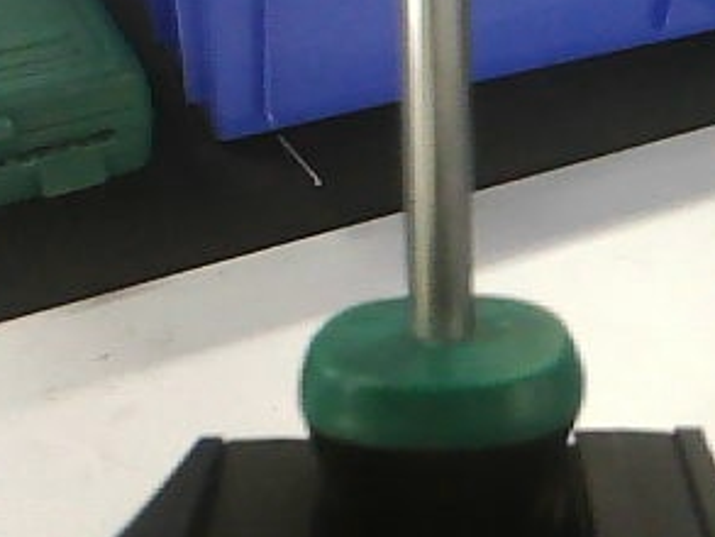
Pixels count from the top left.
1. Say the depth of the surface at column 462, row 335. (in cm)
11 cm
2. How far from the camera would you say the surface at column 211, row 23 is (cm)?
66 cm
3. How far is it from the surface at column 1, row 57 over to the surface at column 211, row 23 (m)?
0.11 m
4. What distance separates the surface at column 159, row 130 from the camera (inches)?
28 in
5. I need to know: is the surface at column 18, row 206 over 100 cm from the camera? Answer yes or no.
no
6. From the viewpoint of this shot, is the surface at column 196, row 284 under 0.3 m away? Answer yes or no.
no
